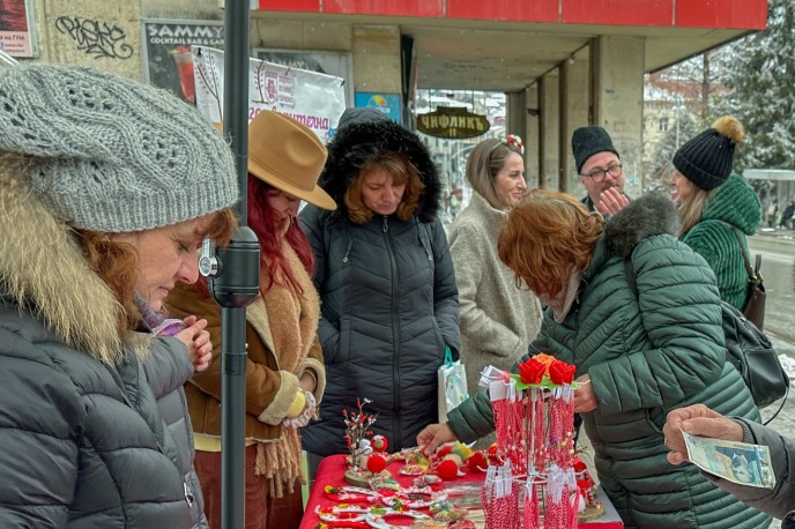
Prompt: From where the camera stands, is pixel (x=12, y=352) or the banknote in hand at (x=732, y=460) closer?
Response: pixel (x=12, y=352)

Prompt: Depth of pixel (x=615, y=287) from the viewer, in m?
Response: around 2.149 metres

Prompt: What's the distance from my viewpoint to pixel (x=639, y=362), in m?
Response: around 2.085 metres

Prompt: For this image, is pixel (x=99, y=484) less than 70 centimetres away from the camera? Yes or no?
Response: no

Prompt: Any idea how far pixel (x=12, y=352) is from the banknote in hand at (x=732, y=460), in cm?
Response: around 93.2 centimetres

